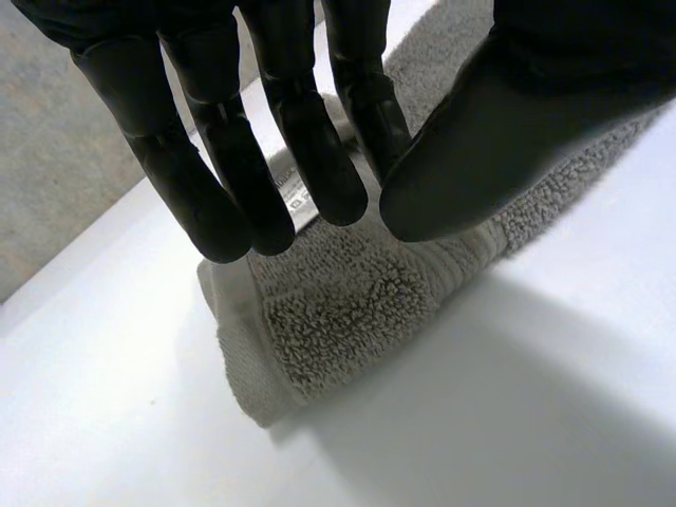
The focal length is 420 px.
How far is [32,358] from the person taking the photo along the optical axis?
13.74 inches

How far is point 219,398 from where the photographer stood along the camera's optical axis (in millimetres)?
194

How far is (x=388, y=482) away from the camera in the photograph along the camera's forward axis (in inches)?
5.29

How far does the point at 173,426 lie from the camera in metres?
0.198

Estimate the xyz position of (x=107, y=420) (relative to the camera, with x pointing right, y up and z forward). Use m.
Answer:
(-0.129, -0.091, 0.229)

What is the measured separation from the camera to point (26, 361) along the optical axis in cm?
35.3

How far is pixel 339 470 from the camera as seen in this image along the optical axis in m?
0.144

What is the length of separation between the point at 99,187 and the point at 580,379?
1.994 feet

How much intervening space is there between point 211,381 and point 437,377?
11.5cm

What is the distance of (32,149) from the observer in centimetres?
51.2

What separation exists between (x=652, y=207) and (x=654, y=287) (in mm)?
37

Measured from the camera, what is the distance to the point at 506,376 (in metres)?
0.140

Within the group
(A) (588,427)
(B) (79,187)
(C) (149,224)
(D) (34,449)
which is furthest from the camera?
(B) (79,187)

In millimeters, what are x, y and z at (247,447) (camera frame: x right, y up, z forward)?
(-37, -78, 168)

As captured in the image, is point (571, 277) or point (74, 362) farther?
point (74, 362)

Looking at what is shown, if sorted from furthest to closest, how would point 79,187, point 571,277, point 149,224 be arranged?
point 79,187, point 149,224, point 571,277

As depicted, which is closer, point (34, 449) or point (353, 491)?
point (353, 491)

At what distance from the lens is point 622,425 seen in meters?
0.118

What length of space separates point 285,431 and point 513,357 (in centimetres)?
9.1

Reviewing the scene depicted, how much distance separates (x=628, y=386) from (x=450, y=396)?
0.053 metres

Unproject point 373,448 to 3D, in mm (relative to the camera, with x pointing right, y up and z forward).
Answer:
(12, -67, 144)

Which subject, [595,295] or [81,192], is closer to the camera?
[595,295]

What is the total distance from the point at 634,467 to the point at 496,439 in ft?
0.116
